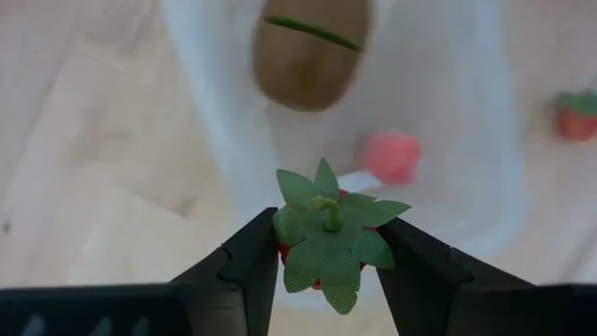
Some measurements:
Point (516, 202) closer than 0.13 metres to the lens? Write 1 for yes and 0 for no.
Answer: 0
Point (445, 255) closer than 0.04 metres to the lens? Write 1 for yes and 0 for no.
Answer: 0
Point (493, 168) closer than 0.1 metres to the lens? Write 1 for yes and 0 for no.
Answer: 0
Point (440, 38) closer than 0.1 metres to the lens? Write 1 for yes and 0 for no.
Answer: 0
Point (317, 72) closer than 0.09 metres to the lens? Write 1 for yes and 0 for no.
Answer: 0
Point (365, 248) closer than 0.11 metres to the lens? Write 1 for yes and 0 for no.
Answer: 1
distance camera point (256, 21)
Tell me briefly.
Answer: The z-distance from the camera to point (256, 21) is 0.163 metres.
